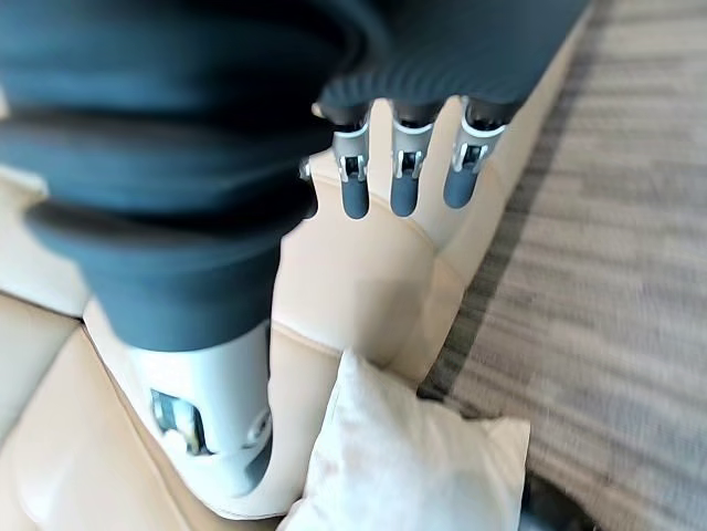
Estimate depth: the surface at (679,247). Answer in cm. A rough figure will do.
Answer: 55cm or so.
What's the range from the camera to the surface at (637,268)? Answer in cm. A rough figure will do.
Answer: About 56cm.
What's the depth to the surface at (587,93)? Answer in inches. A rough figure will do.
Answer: Its depth is about 28in.
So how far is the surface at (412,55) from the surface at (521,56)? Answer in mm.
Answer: ~24mm
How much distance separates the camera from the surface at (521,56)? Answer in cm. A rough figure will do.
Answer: About 7cm from the camera.
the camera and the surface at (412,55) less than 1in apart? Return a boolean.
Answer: false
